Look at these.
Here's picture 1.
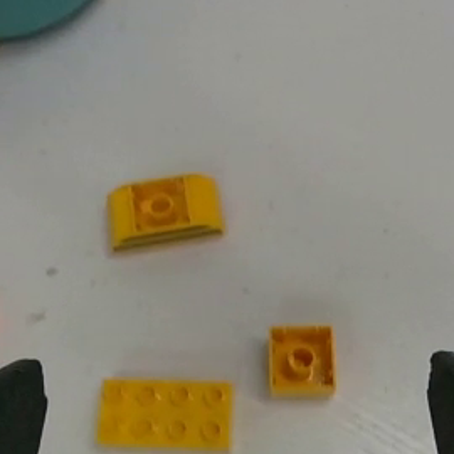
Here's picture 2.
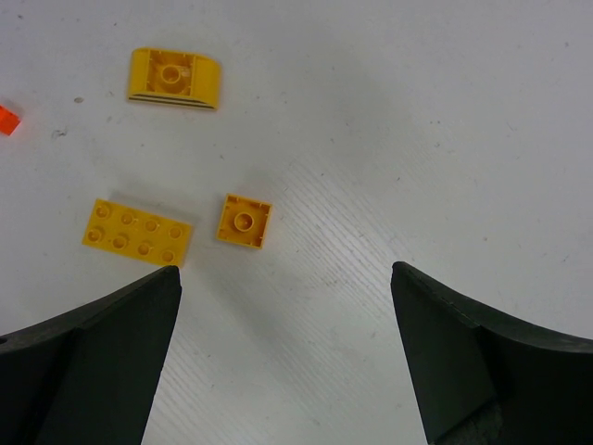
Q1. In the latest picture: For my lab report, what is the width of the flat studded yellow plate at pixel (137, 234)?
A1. Something like 3.2 cm.

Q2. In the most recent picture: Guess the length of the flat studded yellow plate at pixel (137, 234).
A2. It's about 6.6 cm long.

